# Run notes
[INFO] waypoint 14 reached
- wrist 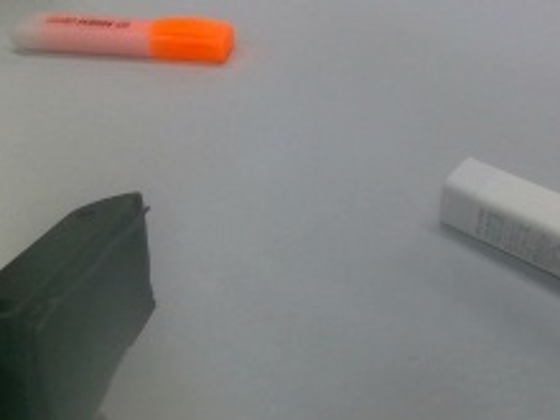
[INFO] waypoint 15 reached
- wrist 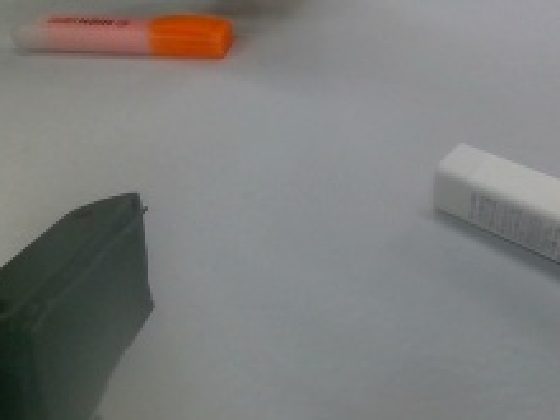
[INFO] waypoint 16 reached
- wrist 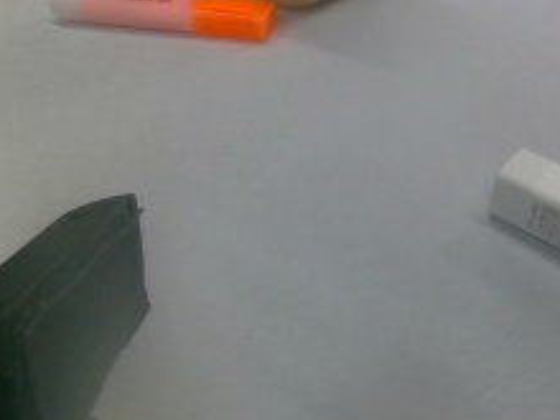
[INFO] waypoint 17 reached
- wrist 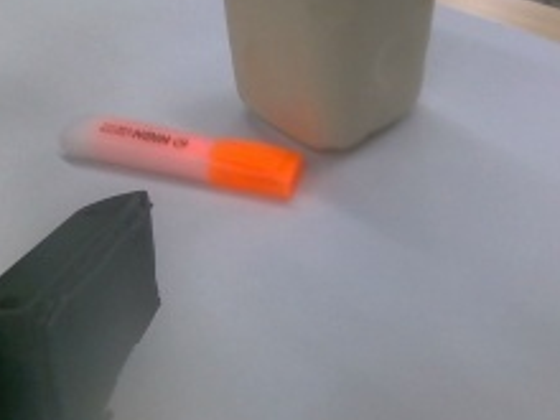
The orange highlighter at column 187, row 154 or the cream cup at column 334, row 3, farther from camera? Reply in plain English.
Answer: I think the orange highlighter.
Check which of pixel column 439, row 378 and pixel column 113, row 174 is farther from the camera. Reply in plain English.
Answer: Pixel column 113, row 174 lies farther out.
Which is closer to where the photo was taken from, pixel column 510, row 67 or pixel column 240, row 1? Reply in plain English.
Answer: Pixel column 240, row 1.
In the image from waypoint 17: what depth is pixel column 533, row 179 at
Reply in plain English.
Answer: It's roughly 9.9in from the lens.
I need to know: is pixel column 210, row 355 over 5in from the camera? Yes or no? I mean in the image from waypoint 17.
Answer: Yes.
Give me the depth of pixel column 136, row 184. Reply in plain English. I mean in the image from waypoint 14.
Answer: Roughly 8.8in from the viewpoint.
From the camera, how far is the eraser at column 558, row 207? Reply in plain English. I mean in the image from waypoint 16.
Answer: 6.5in.
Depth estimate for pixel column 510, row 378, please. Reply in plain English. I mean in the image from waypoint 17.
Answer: Maybe 7.2in.
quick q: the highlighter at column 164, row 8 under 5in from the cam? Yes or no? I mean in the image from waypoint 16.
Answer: No.
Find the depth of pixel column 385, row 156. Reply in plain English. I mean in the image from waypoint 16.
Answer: About 8.5in from the camera.
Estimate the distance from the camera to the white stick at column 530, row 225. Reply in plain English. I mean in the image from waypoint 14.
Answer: 6.7in from the camera.
